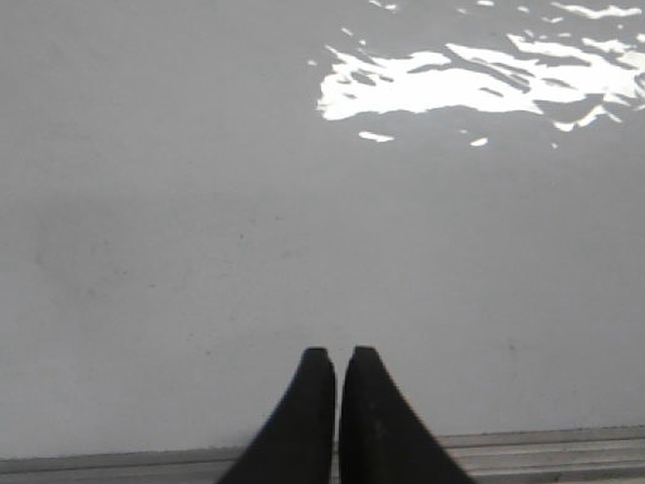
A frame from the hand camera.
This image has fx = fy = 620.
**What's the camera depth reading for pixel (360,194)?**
Approx. 18cm

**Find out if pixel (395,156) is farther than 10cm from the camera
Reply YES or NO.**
YES

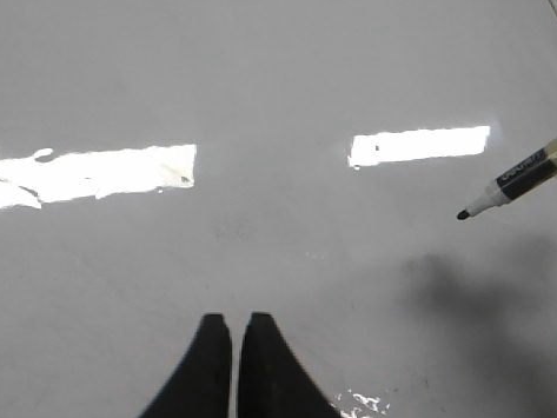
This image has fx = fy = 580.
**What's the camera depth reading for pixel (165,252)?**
Approx. 27cm

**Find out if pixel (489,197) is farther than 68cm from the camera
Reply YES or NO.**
NO

